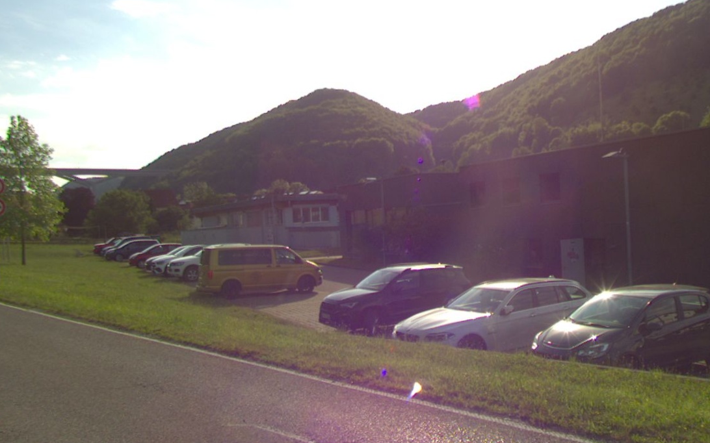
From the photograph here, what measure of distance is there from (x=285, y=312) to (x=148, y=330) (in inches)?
470

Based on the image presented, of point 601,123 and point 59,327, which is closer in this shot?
point 59,327

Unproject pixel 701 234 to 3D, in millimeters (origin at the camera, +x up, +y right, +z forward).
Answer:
(-442, 11687, 20981)

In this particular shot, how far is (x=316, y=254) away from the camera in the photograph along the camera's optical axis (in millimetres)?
51381

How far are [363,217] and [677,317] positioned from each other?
1326 inches

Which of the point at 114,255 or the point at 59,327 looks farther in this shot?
the point at 114,255

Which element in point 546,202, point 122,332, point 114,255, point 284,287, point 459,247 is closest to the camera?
point 122,332

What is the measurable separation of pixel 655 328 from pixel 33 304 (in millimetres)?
11783

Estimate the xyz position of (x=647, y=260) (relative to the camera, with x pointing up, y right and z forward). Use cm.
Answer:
(-140, 1072, 2298)

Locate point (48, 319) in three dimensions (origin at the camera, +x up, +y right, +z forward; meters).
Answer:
(-1.61, -5.10, 11.32)

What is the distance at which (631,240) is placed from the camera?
821 inches

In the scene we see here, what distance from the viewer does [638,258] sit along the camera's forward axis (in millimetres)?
23383

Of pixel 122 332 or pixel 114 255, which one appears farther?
pixel 114 255

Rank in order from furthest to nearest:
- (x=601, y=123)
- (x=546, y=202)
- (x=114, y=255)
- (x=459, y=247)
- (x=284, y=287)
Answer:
1. (x=114, y=255)
2. (x=601, y=123)
3. (x=459, y=247)
4. (x=546, y=202)
5. (x=284, y=287)

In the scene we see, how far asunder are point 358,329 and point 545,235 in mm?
14317

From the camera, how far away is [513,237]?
2973 cm

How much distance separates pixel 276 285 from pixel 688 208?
1524 centimetres

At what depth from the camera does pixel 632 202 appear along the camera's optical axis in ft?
76.8

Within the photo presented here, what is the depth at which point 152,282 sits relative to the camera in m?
32.4

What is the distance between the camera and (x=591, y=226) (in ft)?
83.2

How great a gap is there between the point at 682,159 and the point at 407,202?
15.8 m

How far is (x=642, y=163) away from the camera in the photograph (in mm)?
23036

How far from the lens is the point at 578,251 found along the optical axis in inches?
1007
